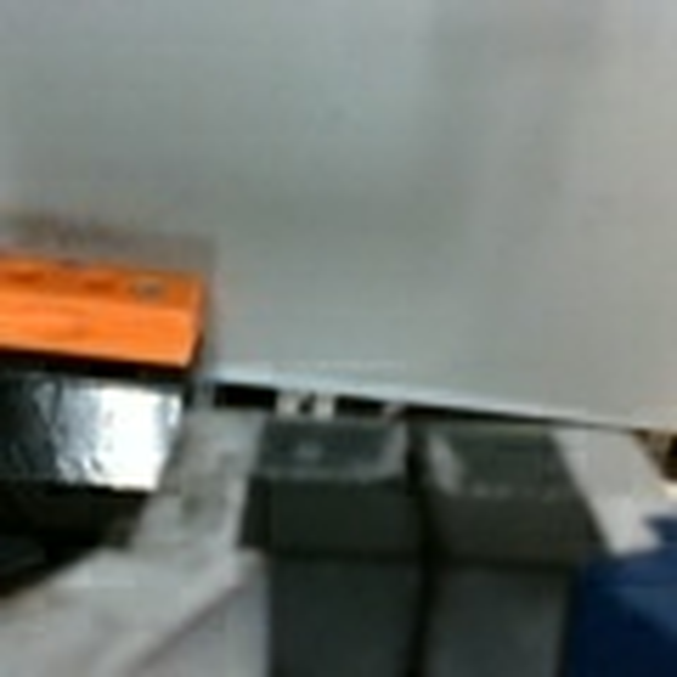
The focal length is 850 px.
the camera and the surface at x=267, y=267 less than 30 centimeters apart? Yes.
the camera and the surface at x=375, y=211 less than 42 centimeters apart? Yes.
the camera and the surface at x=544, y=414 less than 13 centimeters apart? No.
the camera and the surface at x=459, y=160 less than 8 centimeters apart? No.
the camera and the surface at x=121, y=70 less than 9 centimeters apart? No.
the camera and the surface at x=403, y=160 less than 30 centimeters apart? Yes.
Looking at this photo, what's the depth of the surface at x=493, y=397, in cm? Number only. 21.1
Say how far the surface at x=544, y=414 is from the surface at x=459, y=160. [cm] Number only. 7.1
